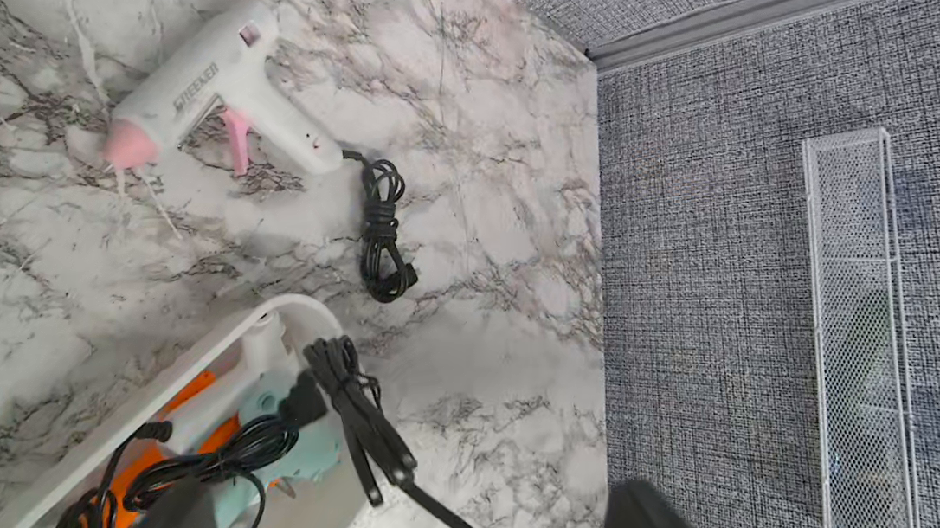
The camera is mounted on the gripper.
For someone opposite the camera, to bring the orange gun at pixel [143, 460] closer to the teal gun at pixel [309, 457], should I say move it to your right or left?
Answer:
Left
If the gripper shifted slightly right, as seen from its camera, would its distance to the orange gun at pixel [143, 460] become smaller or larger?
Answer:
Larger
